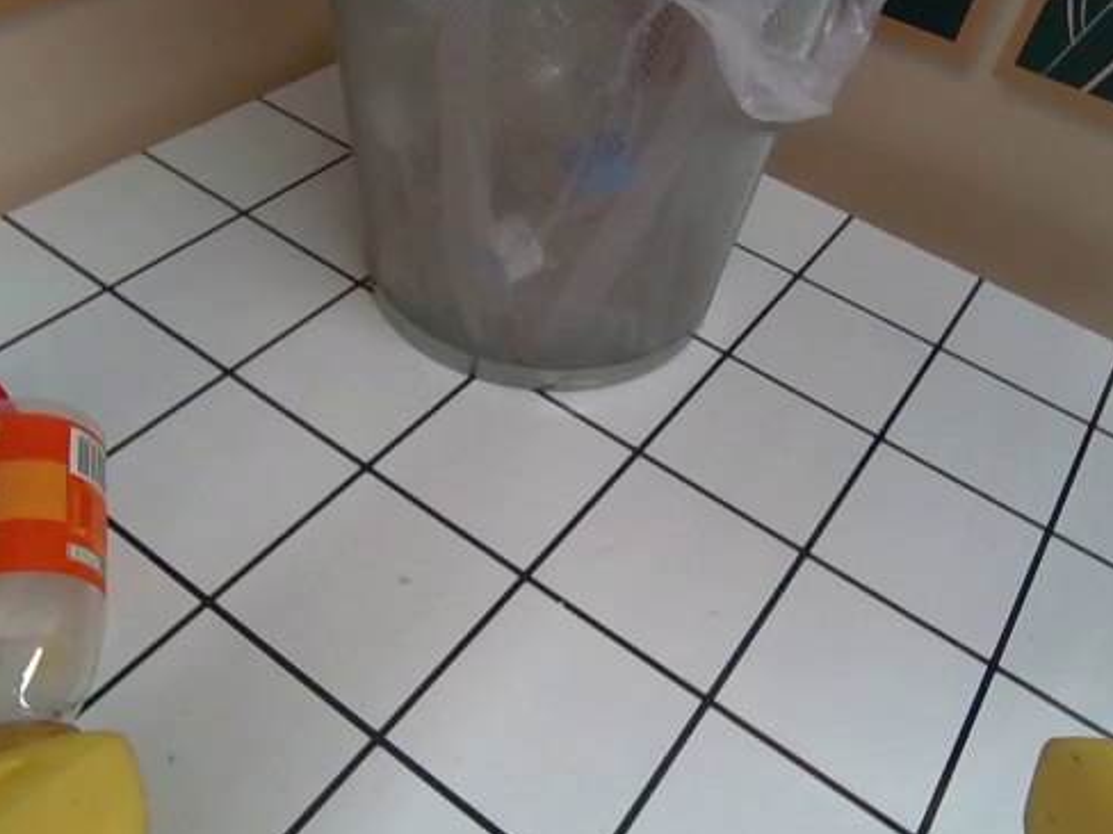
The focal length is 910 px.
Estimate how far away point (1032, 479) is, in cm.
50.3
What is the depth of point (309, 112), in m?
0.651
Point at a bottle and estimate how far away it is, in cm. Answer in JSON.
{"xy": [21, 561], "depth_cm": 33.4}
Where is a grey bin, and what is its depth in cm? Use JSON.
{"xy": [559, 156], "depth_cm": 37.8}
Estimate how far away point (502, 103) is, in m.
0.358
